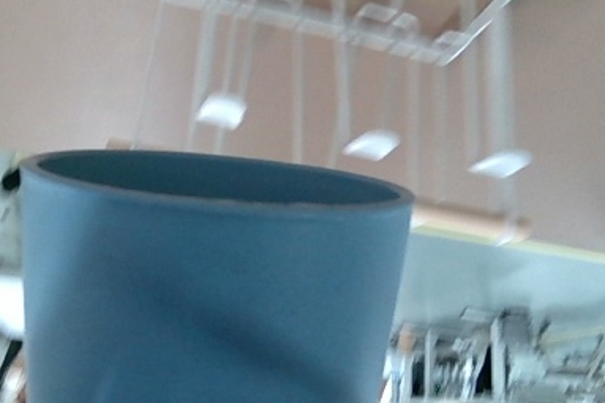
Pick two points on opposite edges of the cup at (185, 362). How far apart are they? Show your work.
Physical span ≈ 7.3 cm
Edge pixels: (29, 362), (383, 362)
Span in pixels = 383 - 29 = 354 px
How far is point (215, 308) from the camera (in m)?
0.106
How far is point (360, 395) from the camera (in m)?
0.126
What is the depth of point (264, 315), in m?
0.107
